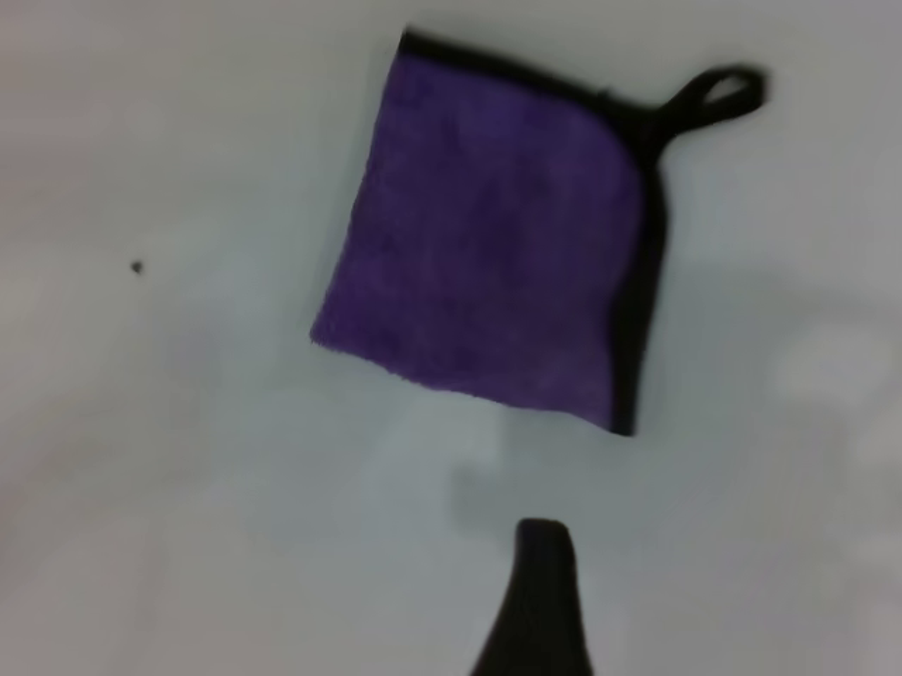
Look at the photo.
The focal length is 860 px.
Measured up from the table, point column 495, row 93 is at 1.6 cm.
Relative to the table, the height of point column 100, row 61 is 0.0 cm.
